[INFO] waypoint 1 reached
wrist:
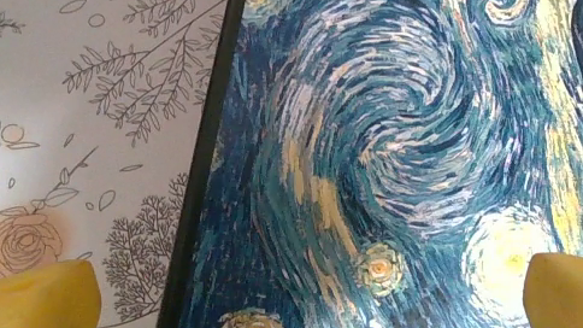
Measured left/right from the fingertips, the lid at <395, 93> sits 2.3 centimeters to the right.
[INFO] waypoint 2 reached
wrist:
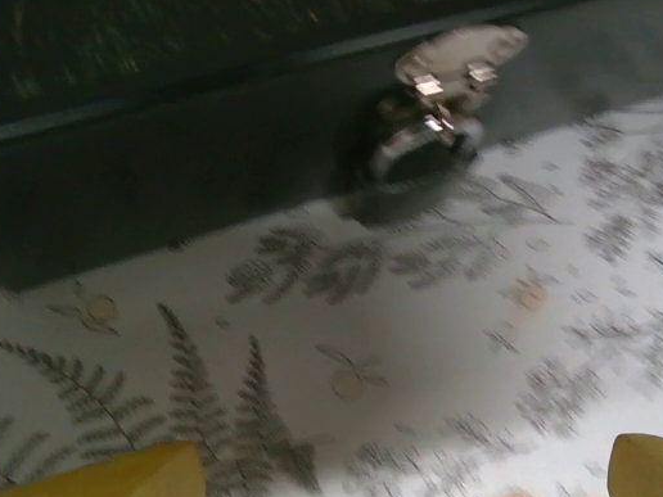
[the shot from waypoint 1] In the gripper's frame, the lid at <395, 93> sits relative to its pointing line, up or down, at 1.9 centimeters up.
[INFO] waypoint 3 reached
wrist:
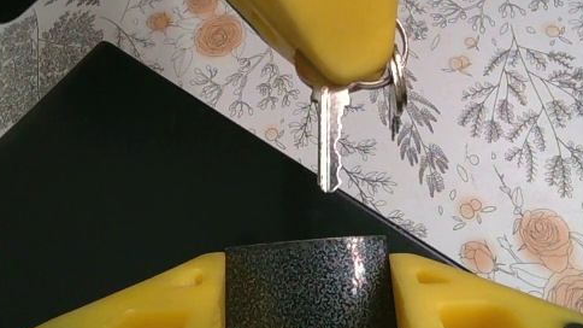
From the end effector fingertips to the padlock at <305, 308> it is 1.3 centimeters.
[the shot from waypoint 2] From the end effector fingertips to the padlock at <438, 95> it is 6.9 centimeters.
